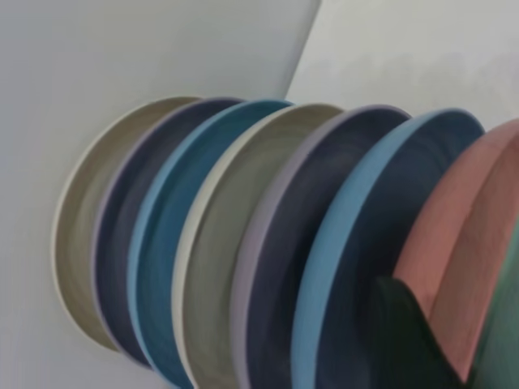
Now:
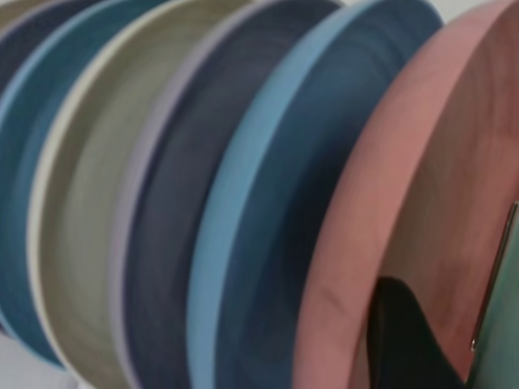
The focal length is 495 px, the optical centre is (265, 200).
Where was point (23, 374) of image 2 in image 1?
out of view
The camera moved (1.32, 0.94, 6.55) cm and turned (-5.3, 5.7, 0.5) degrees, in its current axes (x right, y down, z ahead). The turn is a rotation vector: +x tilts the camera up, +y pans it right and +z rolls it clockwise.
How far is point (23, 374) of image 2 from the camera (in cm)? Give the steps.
Match in image 1: out of view, so can't triangulate
Estimated depth ≈ 38.1 cm
